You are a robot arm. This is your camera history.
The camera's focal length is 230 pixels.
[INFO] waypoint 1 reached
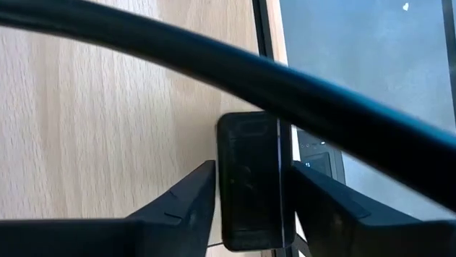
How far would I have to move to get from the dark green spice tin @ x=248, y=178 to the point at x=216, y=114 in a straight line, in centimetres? 9.0 centimeters
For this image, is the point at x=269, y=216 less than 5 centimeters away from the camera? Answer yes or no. No
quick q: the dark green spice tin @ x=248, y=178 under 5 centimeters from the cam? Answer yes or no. No
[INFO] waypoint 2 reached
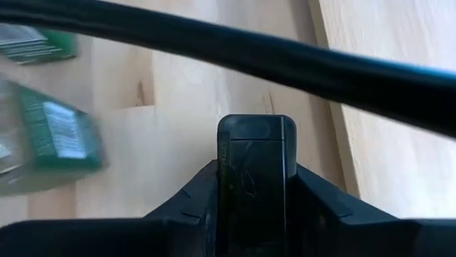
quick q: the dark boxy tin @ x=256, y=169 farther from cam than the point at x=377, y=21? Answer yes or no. No
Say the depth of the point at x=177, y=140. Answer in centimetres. 17.4 centimeters
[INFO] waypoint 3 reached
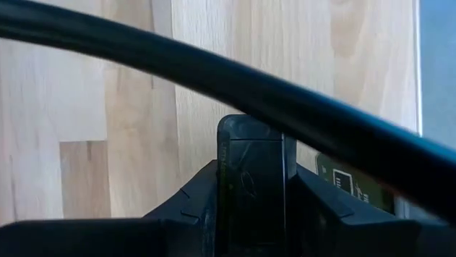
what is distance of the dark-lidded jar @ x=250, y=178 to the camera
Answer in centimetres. 8.4 centimeters
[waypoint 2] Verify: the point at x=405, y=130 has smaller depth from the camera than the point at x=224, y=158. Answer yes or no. No
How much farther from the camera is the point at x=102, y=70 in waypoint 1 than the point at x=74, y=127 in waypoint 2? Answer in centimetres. 2.6 centimeters
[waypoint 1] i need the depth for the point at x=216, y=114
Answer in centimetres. 17.5 centimeters
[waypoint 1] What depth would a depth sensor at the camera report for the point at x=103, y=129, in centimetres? 16.0 centimeters
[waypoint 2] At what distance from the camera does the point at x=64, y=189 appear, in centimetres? 16.1 centimeters
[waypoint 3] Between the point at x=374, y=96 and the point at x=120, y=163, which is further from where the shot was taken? The point at x=120, y=163
